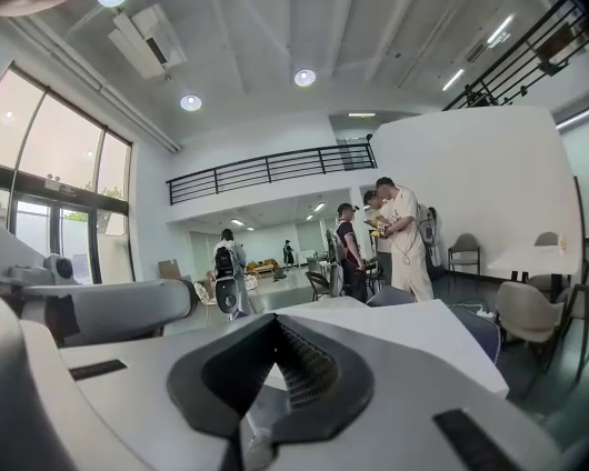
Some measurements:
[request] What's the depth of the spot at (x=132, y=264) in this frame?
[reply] 2.90 meters from the camera.
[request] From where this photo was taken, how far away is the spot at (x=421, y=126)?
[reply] I'd estimate 2.28 meters.
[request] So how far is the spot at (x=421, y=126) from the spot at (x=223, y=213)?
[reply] That's roughly 4.86 meters.
